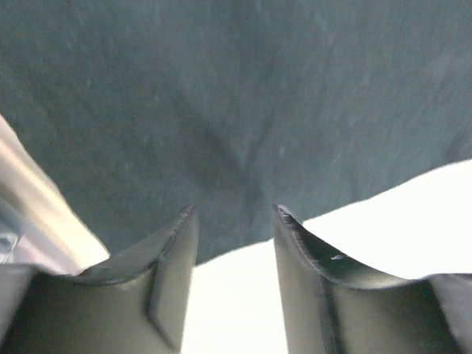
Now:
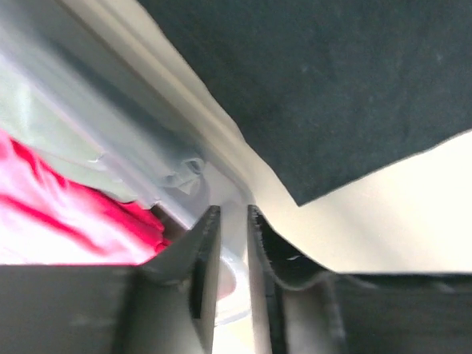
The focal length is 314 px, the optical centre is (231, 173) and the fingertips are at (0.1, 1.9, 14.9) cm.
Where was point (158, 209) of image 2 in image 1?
out of view
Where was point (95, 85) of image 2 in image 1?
out of view
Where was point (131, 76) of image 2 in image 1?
out of view
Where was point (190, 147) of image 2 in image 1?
[1, 219]
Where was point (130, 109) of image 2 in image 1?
out of view
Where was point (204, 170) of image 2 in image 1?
[16, 248]
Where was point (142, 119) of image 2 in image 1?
out of view
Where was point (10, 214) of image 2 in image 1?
out of view
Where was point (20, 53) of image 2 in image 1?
out of view
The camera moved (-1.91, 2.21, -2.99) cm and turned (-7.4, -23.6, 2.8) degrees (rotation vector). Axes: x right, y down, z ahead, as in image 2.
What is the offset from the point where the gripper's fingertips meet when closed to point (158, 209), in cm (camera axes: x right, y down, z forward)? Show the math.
Match in image 1: out of view, so can't triangulate
Depth ≈ 31.3 cm
Right of the camera = (x - centre x) * depth / focal length = (158 - 231) * 31.3 / 314 = -7.3 cm
Down from the camera = (y - centre y) * depth / focal length = (209 - 173) * 31.3 / 314 = 3.6 cm
Offset = (right, down, depth) - fingertips = (-7.3, 3.6, 31.3) - (0.1, 1.9, 14.9) = (-7.4, 1.7, 16.4) cm
Between the fingers? no
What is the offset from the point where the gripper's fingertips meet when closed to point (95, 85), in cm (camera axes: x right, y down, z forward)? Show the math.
Match in image 1: out of view, so can't triangulate
Depth ≈ 17.7 cm
Right of the camera = (x - centre x) * depth / focal length = (95 - 231) * 17.7 / 314 = -7.7 cm
Down from the camera = (y - centre y) * depth / focal length = (85 - 173) * 17.7 / 314 = -5.0 cm
Offset = (right, down, depth) - fingertips = (-7.7, -5.0, 17.7) - (0.1, 1.9, 14.9) = (-7.8, -6.9, 2.8) cm
Between the fingers? no
